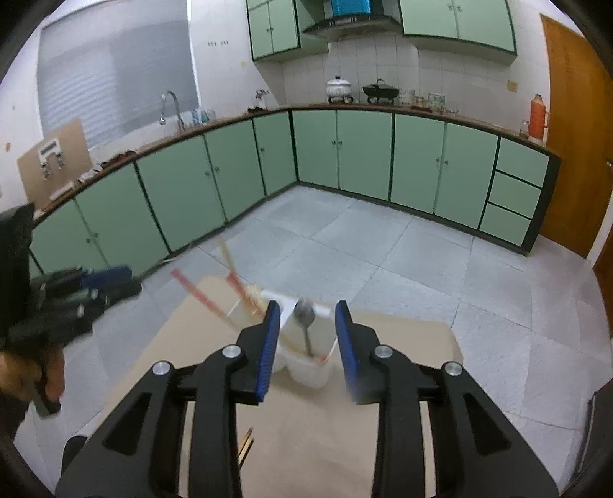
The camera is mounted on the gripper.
Q1. distance from the surface at <268, 213> to the surface at <276, 243>, in metres?
A1. 0.4 m

Q2. Could you estimate how far the surface at <365, 230> is from the camera, in metres?
A2. 1.5 m

Q3. I want to know how far the surface at <277, 250> is from the camera. Report lengths in metres.
A3. 1.4 m

Q4. depth from camera for the surface at <305, 390>
Report lengths in metres.
A4. 0.3 m

Q5. What's the distance to the surface at <268, 213> from the camera position, in metres?
A5. 1.8 m

Q6. the surface at <336, 420> or the surface at <276, 243> nearer to camera
A6. the surface at <336, 420>

Q7. What depth would a depth sensor at the camera report for the surface at <455, 327>, in metres?
A7. 0.9 m

Q8. Measure how far the surface at <305, 390> and the surface at <455, 327> are from each other. Report lengths in metres.
A8. 0.9 m

